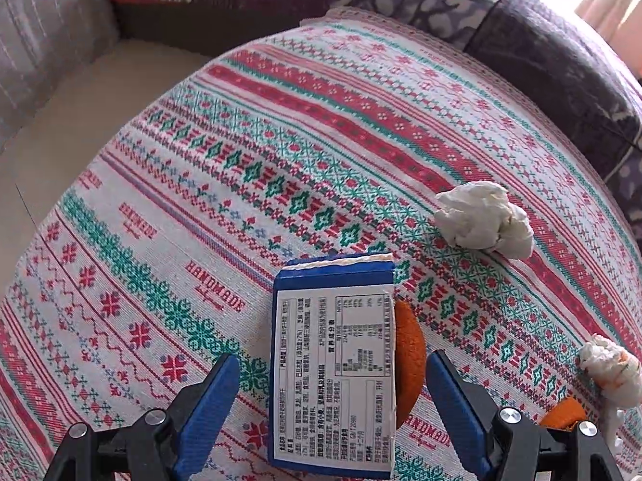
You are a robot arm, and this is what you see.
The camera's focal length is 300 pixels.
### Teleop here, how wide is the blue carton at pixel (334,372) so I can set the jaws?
0.054 m

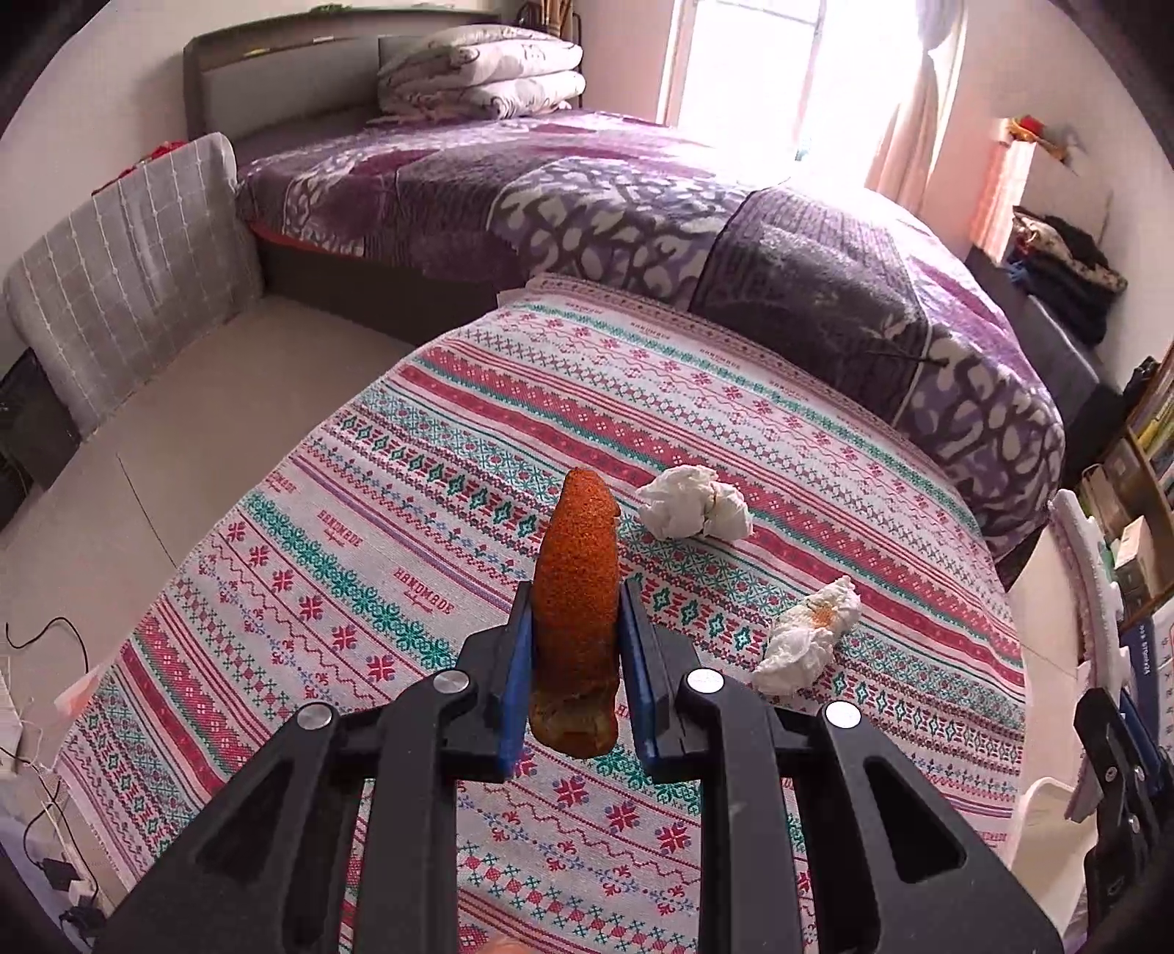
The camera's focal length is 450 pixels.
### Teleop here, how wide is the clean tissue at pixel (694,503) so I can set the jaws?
0.042 m

